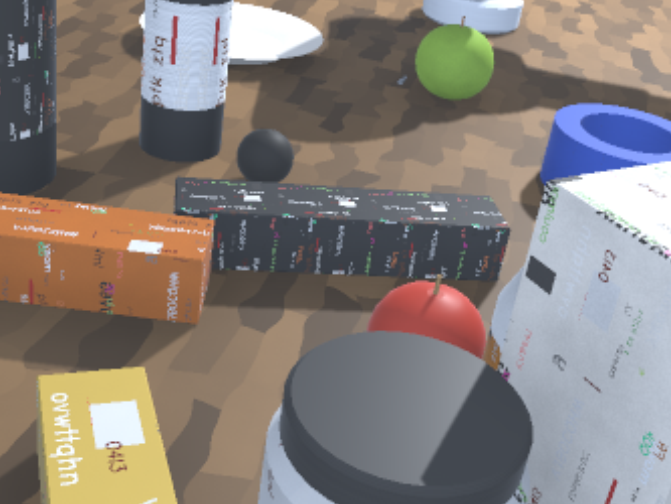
**Is the box near column 347, row 228 nearer the camera than the spot at pixel column 162, row 57, or is it the reverse?**
The box near column 347, row 228.

**Give me the range from the camera to the bottle near column 188, row 3. Report lengths in inches. A rough figure will do. Write numbers in words.**
Twenty-five inches.

**Tell me the distance from the viewpoint to the spot at pixel column 170, row 79. Report lengths in inches. A rough figure will do. Write numbers in words.**
Twenty-six inches.

**What distance is the spot at pixel column 269, row 132 from the camera at? Report lengths in inches. A rough figure will do. Write numbers in words.**
Twenty-six inches.

